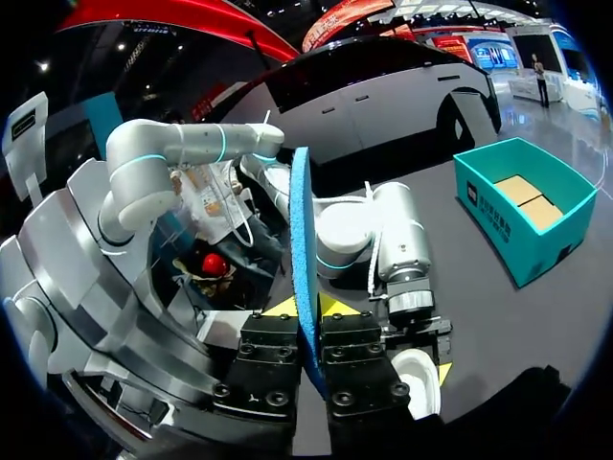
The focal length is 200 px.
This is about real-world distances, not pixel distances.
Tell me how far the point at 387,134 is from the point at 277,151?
2043 mm

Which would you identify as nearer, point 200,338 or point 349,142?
point 200,338

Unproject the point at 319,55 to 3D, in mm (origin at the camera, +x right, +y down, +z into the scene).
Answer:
(124, -1932, 1779)

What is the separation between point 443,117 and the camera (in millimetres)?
1817

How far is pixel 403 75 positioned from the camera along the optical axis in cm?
166.4

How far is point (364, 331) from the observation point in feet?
0.258

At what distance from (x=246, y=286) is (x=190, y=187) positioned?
1.071 m

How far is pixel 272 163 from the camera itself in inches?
22.04

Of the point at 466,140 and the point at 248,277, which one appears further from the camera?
the point at 466,140

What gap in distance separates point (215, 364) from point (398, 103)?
2.708 meters

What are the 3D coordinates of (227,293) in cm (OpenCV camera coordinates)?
(-78.7, 70.0, 176.9)

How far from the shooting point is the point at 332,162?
8.132 feet

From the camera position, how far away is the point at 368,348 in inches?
2.88

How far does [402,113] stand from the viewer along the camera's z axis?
1938mm

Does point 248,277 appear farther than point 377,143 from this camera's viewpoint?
No

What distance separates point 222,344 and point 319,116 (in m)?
2.341

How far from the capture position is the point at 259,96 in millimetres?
2158

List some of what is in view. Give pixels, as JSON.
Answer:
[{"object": "insole", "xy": [304, 249]}]
